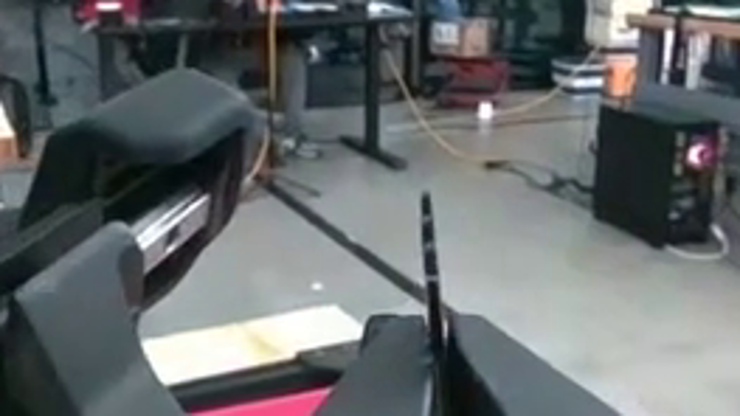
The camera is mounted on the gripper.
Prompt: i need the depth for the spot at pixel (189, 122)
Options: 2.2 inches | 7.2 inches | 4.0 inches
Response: 7.2 inches

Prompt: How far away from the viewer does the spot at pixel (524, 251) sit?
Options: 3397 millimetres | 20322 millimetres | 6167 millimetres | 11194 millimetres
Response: 3397 millimetres

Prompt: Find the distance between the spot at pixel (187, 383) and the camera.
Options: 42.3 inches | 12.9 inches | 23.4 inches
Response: 23.4 inches

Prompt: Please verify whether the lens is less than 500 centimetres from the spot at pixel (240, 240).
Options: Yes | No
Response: Yes

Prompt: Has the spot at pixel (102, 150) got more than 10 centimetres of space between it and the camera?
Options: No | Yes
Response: Yes

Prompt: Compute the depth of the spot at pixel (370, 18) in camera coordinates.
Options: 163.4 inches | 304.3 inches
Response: 163.4 inches

